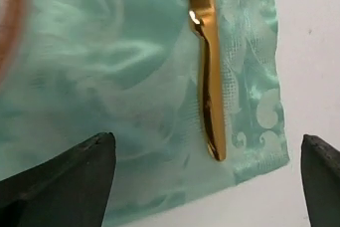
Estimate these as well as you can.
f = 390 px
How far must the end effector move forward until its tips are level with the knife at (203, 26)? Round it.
Approx. 0.12 metres
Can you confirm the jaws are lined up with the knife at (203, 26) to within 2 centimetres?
No
